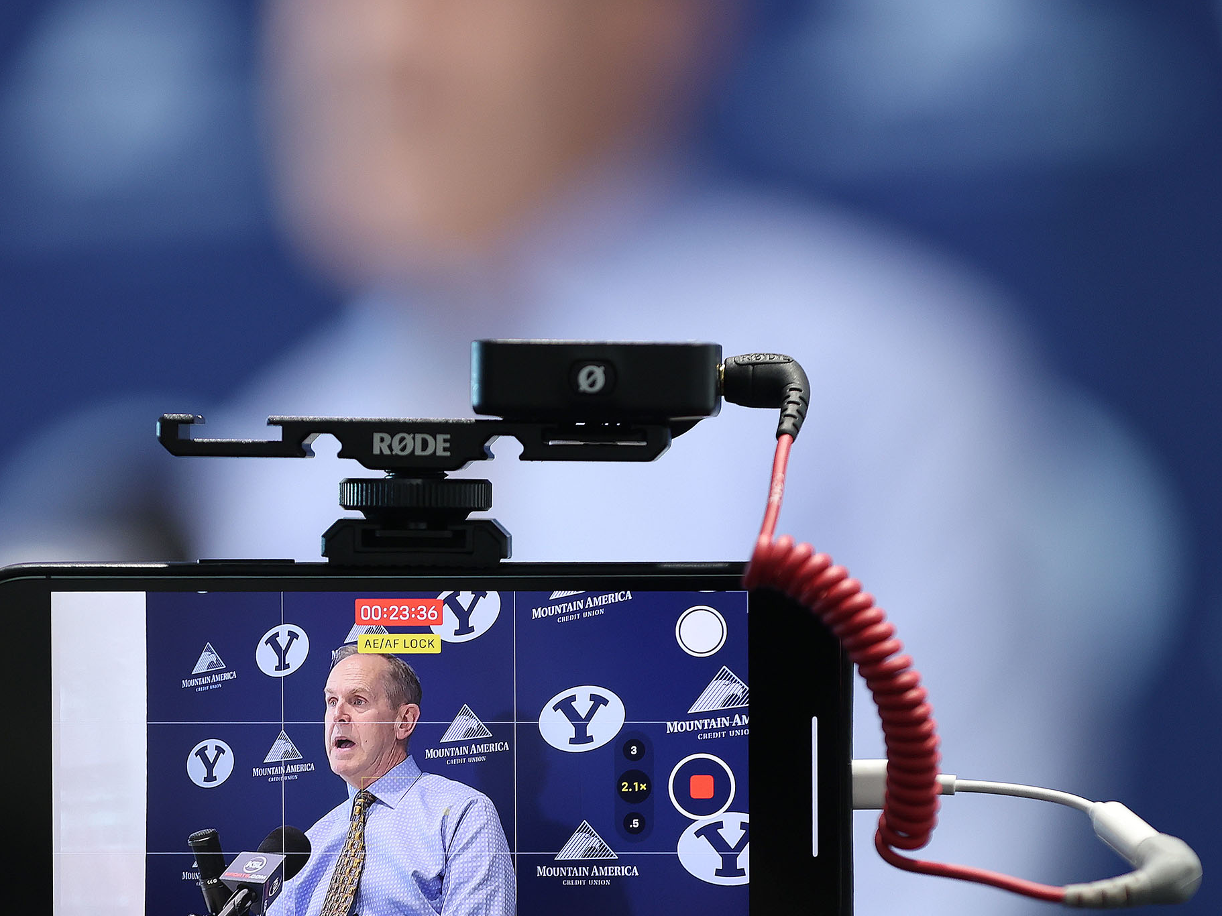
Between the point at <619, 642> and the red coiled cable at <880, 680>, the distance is 1.9 inches.
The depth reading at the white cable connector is 16.1 inches.
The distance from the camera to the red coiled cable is 15.4 inches.
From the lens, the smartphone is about 16.6 inches away.
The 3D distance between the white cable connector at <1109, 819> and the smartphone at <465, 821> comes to 4.3 inches.
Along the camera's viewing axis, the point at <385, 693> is 16.7 inches out.
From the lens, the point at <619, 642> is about 16.5 inches away.
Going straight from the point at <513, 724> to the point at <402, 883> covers 1.3 inches.
